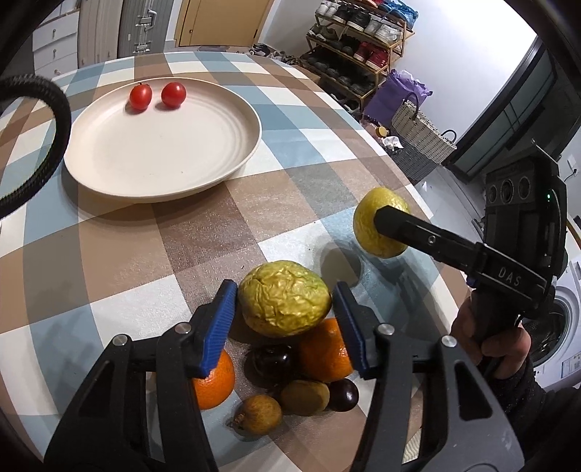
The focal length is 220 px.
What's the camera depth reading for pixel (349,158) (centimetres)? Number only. 31.7
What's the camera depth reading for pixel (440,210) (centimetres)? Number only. 150.8
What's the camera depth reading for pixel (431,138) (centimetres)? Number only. 88.9
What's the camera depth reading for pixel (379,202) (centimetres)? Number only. 16.0
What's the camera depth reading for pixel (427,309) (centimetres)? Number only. 21.9
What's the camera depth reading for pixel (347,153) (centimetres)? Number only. 32.6
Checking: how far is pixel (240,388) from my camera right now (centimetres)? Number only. 12.1
